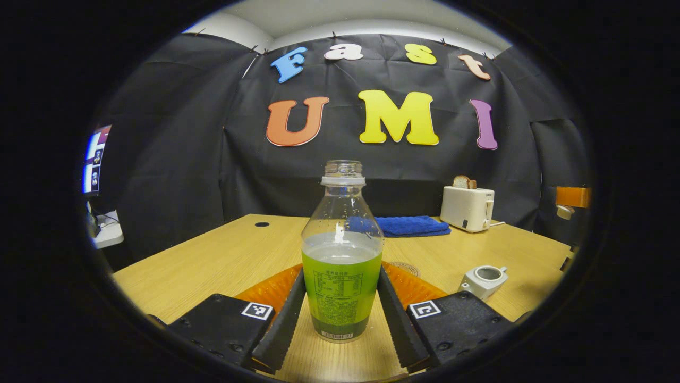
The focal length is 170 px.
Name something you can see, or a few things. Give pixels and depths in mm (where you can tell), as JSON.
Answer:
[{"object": "white toaster", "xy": [468, 209], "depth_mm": 432}, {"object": "round coaster", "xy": [407, 267]}, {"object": "uncapped clear water bottle", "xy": [341, 255]}, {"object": "white teapot", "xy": [485, 280]}, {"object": "small white lid", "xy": [564, 212]}, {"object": "wooden table", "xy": [223, 261], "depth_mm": 263}]

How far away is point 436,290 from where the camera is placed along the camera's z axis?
80 mm

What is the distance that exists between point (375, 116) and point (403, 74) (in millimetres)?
332

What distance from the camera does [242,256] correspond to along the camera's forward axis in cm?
30.1

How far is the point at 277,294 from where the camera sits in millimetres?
87

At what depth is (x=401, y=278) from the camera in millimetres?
104

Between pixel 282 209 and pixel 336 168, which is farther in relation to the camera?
pixel 282 209

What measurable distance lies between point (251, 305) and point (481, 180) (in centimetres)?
90.4

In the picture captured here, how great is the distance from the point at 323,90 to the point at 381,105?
282 mm

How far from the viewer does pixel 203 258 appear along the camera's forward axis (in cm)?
25.0

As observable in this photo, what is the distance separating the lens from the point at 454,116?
56.7cm

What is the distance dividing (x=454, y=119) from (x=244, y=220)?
1.021 meters

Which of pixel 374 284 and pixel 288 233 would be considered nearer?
pixel 374 284

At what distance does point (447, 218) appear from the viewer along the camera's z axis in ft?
1.790

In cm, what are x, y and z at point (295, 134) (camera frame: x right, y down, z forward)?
(-18.6, -29.4, 65.8)

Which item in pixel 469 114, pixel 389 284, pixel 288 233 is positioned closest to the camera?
pixel 389 284

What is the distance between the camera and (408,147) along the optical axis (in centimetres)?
60.6

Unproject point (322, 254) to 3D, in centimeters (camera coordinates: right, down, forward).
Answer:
(-1.0, 4.0, 9.8)
